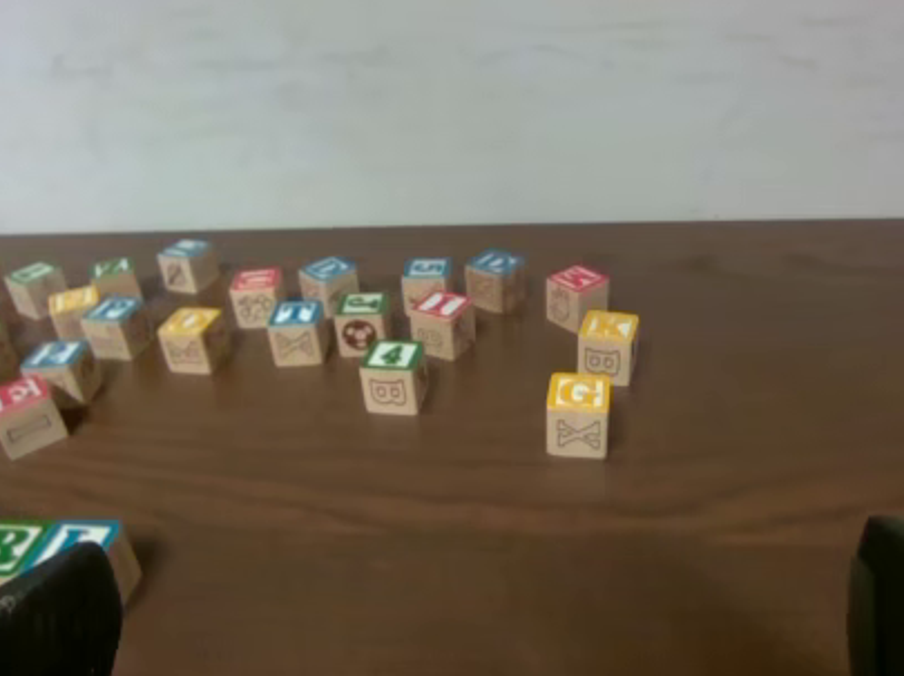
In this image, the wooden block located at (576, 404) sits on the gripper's right.
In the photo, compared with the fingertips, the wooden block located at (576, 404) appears higher.
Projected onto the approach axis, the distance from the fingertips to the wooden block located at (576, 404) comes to 233 millimetres.
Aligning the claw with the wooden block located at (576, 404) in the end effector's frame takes 51 millimetres to the right and 105 millimetres down.
